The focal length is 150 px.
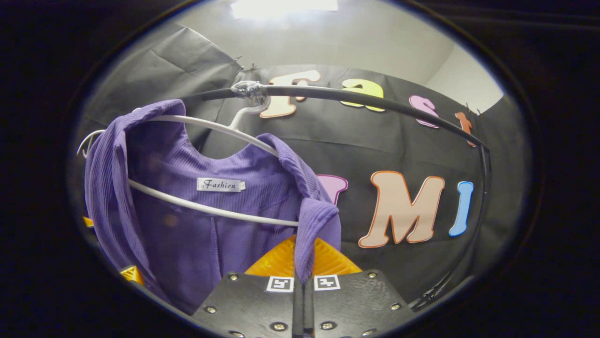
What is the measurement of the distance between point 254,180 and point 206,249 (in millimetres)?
123

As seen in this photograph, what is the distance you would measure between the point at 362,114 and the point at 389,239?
0.54 meters

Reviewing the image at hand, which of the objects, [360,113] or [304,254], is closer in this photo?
[304,254]

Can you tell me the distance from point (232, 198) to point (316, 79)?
2.400 feet

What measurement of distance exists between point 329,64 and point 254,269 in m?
1.10

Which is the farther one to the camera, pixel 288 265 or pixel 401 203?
pixel 401 203

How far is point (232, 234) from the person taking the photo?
15.8 cm

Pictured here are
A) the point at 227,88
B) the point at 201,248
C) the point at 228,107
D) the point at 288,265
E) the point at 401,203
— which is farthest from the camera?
the point at 228,107

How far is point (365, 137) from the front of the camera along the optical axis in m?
0.49

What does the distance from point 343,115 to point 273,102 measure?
1.064 feet

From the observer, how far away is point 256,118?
607mm

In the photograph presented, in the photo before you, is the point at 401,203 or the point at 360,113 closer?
the point at 401,203

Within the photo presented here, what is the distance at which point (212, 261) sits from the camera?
0.434 feet

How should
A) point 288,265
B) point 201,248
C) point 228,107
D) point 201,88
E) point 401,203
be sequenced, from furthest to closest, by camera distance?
point 228,107
point 201,88
point 401,203
point 201,248
point 288,265

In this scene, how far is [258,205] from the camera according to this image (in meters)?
0.18

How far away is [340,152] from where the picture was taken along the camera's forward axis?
495mm

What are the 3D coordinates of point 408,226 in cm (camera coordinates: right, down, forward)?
(37.6, 21.2, 39.4)

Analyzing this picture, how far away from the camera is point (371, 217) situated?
0.43 metres

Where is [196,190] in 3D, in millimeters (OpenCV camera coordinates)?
(-124, 24, 147)

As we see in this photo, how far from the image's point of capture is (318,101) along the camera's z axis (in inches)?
23.12

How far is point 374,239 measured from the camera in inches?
16.15

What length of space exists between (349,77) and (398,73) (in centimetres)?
56.0

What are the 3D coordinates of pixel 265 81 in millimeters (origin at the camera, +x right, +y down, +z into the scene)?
(-203, -587, 697)
